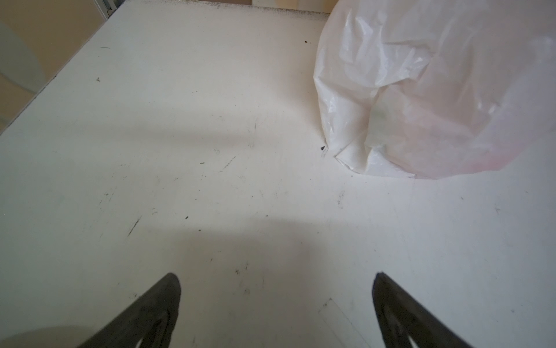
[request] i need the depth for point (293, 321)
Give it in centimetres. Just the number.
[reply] 11.8
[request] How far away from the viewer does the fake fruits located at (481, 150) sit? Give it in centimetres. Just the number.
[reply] 11.1
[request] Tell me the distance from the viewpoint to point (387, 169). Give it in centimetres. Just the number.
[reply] 16.3
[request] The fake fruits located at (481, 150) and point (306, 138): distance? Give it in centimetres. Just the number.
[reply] 11.7
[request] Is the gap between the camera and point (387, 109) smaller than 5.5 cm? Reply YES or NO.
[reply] NO
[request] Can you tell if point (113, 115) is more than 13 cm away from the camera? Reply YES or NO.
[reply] YES
